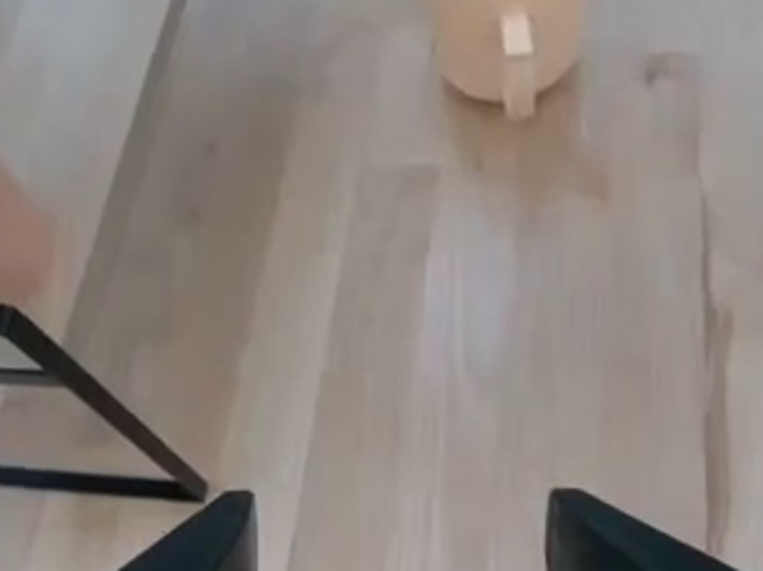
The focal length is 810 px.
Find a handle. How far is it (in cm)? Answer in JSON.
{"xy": [516, 21], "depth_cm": 39.9}
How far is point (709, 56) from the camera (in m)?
0.459
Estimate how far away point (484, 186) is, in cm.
45.7
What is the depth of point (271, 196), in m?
0.488
